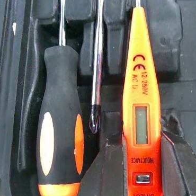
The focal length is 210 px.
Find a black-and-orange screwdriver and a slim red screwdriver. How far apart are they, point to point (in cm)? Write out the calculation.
Black-and-orange screwdriver: at (59, 154), depth ≈ 9.9 cm
Slim red screwdriver: at (141, 100), depth ≈ 9.0 cm
Offset in the image plane ≈ 4.5 cm
Depth offset = 9.9 − 9.0 = 0.9 cm
Total distance = √(offset in the image plane² + depth offset²) = √(4.5² + 0.9²) = 4.6 cm
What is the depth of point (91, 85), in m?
0.116
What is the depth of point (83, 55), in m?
0.114
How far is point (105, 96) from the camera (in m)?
0.118
